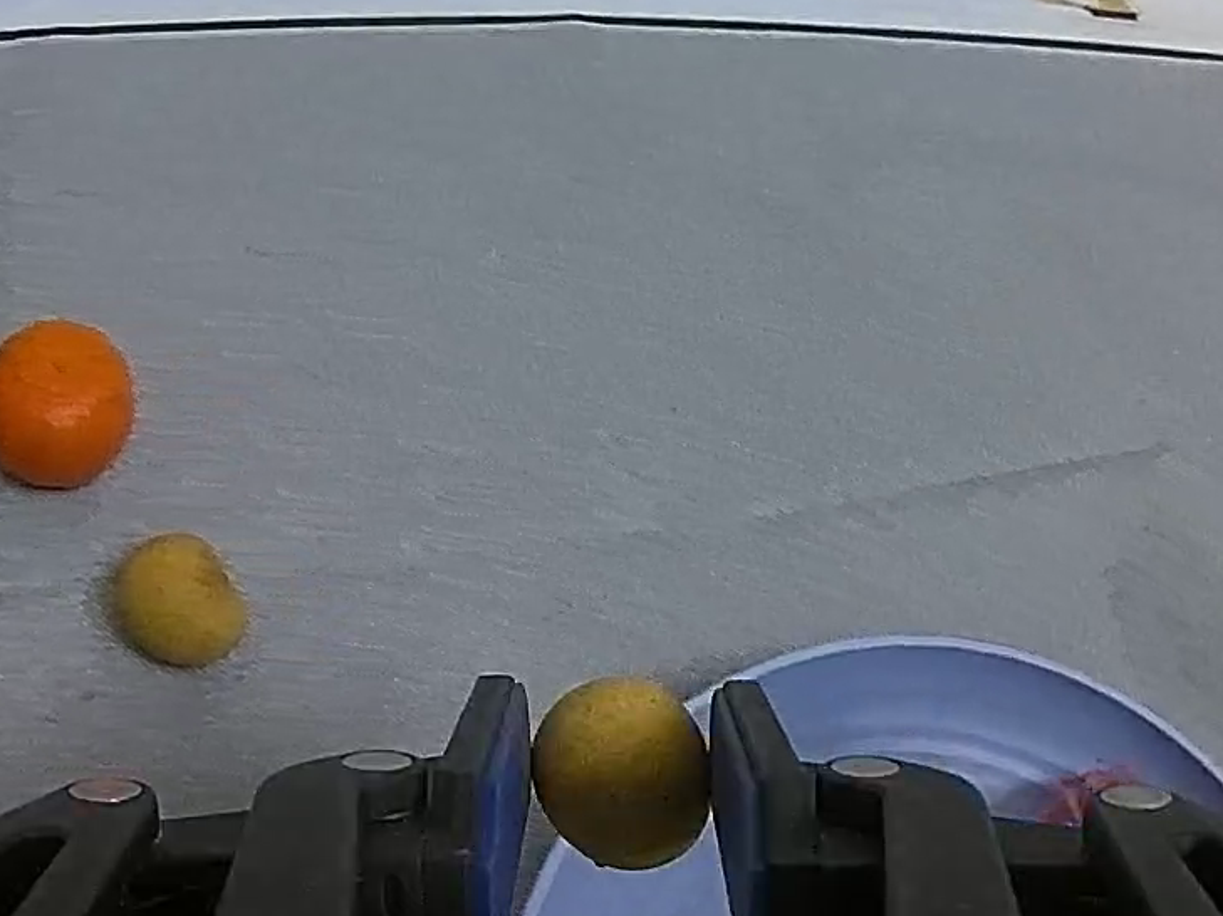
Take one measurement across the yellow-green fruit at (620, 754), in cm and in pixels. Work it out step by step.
Actual size ≈ 2.1 cm
Edge pixels: (620, 678), (620, 868)
Size in the image = 868 - 678 = 190 px
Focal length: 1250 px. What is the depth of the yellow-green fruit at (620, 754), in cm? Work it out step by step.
Depth = focal length × actual size / size in the image = 1250 × 2.1 / 190 = 13.8 cm
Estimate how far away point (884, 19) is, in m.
0.495
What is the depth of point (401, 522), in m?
0.301
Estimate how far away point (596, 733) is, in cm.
12.9
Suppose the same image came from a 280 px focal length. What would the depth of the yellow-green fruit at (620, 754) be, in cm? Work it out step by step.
Depth = focal length × actual size / size in the image = 280 × 2.1 / 190 = 3.1 cm
